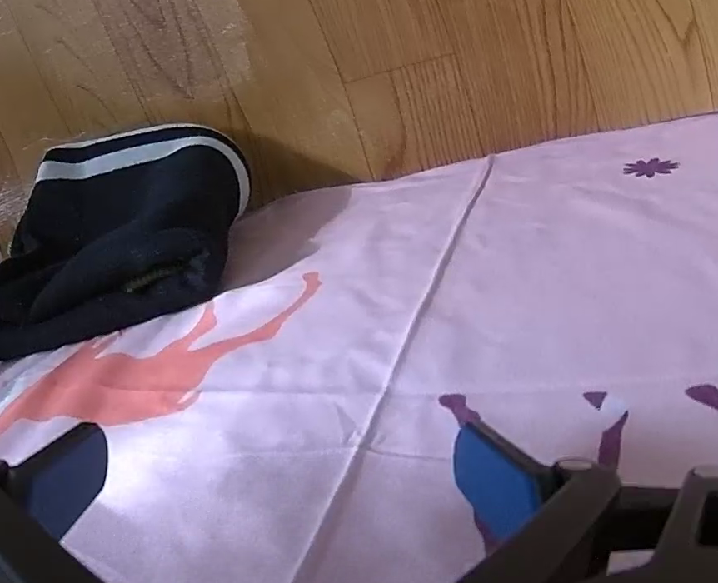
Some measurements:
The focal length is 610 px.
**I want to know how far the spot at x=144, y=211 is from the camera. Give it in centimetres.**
~38.9 centimetres.

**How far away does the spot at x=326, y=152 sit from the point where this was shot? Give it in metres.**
~0.469 metres.

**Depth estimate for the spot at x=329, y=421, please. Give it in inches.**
~8.4 inches.

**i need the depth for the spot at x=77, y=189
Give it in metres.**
~0.426 metres.

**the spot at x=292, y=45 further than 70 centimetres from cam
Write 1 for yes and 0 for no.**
0

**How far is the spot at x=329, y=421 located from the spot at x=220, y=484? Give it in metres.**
~0.044 metres.

